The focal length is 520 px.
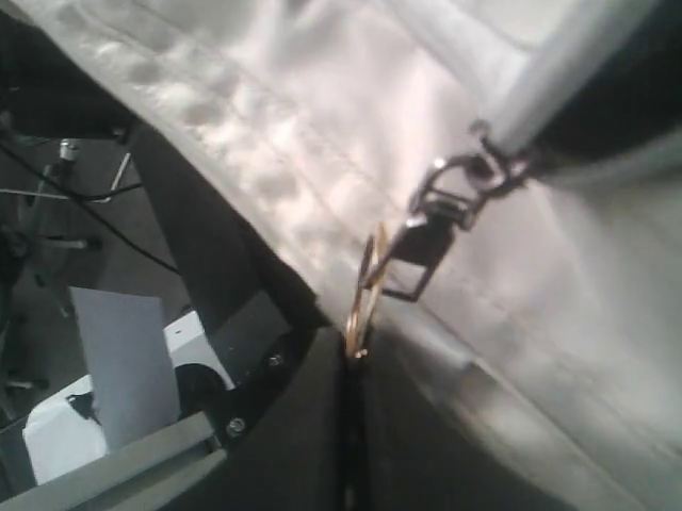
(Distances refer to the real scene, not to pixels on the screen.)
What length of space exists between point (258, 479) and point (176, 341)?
553mm

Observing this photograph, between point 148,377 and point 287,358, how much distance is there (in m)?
0.100

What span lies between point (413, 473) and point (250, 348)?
0.471 metres

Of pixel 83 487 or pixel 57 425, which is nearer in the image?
pixel 83 487

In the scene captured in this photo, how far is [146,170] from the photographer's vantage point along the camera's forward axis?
1.505ft

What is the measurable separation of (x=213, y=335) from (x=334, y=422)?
1.623 ft

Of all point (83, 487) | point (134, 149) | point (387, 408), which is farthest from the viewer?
point (134, 149)

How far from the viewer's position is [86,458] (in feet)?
1.897

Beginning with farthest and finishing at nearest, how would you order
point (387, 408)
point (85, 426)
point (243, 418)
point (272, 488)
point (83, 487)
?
point (85, 426) → point (243, 418) → point (83, 487) → point (387, 408) → point (272, 488)

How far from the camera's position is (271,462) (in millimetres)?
70

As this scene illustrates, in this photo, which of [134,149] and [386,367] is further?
[134,149]

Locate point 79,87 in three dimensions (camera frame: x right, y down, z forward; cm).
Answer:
(-19.2, -10.8, 39.1)

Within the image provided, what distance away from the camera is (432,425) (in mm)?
78

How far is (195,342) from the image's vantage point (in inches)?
22.79

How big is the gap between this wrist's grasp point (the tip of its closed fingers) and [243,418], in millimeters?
219

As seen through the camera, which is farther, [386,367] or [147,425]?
[147,425]

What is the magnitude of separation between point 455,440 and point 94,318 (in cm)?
29.6

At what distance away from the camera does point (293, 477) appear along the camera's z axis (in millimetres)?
66

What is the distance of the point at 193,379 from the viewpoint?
1.777 feet

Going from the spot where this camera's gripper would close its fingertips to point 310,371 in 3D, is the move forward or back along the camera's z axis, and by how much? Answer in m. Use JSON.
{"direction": "back", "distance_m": 0.023}

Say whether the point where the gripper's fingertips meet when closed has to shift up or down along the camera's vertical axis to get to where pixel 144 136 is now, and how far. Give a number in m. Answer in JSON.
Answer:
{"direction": "up", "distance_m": 0.116}

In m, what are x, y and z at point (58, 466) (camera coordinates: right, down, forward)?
(-0.333, 0.276, 0.627)

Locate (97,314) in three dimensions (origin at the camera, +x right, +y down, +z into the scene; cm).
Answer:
(-14.8, 4.9, 32.3)

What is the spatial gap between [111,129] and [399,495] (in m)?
0.441

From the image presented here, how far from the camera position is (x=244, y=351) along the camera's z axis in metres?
0.526

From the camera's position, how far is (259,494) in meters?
0.062

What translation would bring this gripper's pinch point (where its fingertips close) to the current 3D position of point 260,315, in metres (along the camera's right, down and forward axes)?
(-0.077, 0.045, 0.385)
